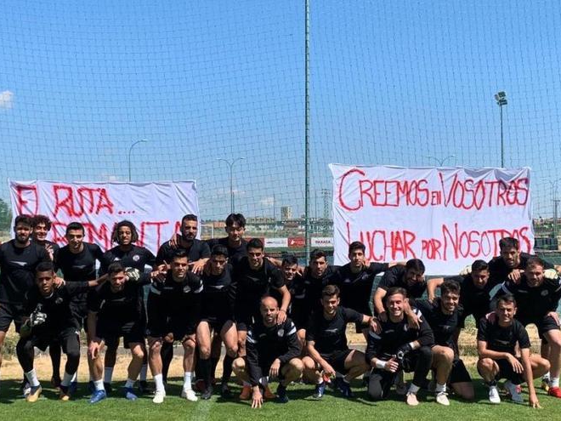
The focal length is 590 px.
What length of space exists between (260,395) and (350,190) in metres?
3.62

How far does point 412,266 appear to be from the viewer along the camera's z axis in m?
6.45

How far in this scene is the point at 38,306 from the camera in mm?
6194

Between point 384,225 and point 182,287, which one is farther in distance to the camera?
point 384,225

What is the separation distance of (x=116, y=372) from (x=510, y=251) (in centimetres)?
497

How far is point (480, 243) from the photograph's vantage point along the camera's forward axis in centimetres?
881

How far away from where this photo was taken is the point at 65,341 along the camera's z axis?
6.27 metres

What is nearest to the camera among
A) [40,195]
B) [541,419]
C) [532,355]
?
[541,419]

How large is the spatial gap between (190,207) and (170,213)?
0.31 metres

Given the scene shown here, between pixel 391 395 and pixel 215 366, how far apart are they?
2003 millimetres

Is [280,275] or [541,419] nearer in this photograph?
[541,419]

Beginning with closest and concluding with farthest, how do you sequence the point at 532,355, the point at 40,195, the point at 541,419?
the point at 541,419, the point at 532,355, the point at 40,195

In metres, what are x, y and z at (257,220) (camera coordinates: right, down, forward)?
(-0.35, 0.16, 8.97)

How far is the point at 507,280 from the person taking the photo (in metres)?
6.51

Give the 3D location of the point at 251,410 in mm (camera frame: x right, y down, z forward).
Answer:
(-283, 1931, 5711)

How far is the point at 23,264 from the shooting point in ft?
20.7

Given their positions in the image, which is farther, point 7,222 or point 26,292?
point 7,222

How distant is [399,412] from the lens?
5646mm

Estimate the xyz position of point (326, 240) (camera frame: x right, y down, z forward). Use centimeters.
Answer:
(96, 62, 1224)

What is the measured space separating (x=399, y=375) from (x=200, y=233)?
370 cm

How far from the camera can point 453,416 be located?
5.52 metres

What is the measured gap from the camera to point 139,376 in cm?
670

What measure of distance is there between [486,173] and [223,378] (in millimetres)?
5112
